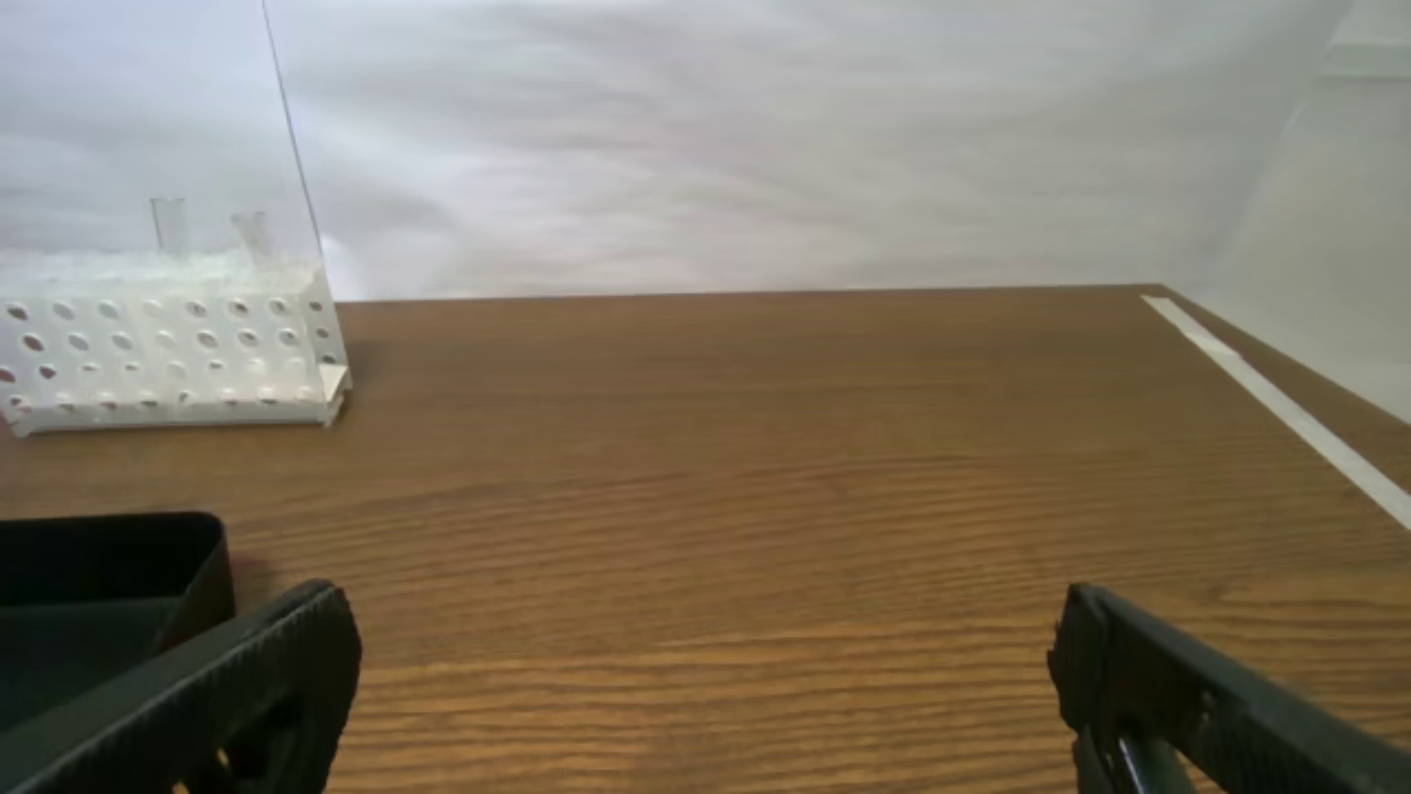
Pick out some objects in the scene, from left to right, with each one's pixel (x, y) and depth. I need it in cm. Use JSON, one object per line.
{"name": "black plastic bin", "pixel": [84, 603], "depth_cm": 31.4}
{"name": "white perforated basket", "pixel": [89, 340], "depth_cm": 40.0}

